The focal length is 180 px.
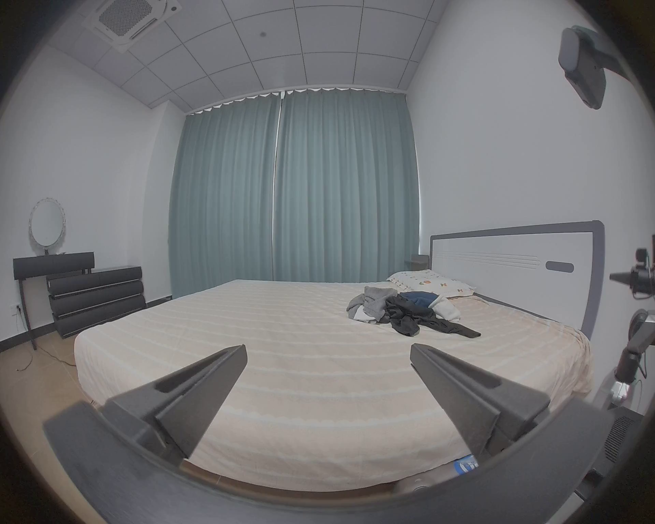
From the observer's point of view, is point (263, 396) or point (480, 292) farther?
point (480, 292)

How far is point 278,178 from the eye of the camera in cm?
190.5

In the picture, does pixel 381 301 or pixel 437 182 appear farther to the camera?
pixel 437 182

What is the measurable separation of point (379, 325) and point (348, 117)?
2352 mm

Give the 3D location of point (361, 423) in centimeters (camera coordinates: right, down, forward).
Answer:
(6.5, 30.4, 25.7)

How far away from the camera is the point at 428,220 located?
66.00 inches

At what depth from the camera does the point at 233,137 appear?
187.4 centimetres

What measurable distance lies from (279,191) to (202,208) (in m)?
1.084

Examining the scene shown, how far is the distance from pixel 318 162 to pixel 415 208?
1.256m

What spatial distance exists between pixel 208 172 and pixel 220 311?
2102 millimetres

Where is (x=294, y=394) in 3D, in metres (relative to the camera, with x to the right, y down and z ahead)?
(-0.073, 0.295, 0.332)

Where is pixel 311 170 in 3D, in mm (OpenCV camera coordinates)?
(-172, -1048, 1888)

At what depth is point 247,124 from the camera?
72.99 inches

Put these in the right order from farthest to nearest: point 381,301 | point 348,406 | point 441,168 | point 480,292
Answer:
point 441,168 > point 480,292 > point 381,301 > point 348,406

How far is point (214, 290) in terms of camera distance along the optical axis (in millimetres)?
1220

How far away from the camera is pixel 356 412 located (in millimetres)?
284

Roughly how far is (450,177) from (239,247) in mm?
2302

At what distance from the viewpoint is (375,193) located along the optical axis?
1894mm

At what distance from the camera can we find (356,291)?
1.303 m

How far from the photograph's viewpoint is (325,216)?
1929 mm

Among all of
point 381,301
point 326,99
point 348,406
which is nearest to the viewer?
point 348,406

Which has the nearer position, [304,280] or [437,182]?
[437,182]

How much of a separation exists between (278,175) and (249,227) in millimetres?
693
